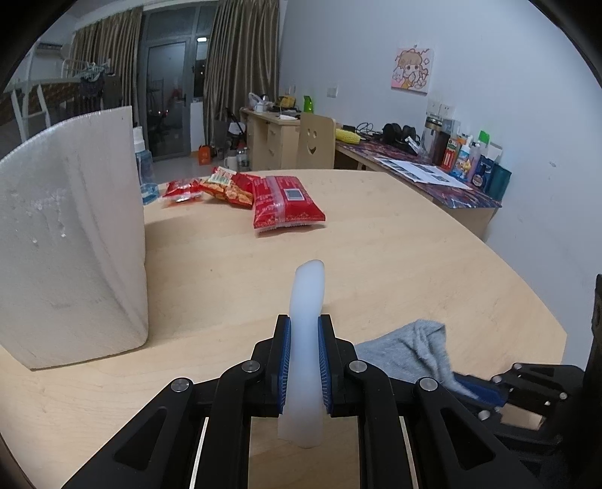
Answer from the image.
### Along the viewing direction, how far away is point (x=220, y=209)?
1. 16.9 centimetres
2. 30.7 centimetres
2

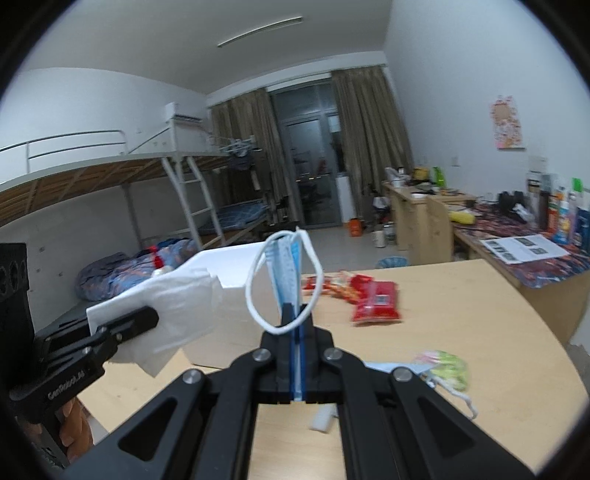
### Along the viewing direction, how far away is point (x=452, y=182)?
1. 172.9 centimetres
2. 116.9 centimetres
1

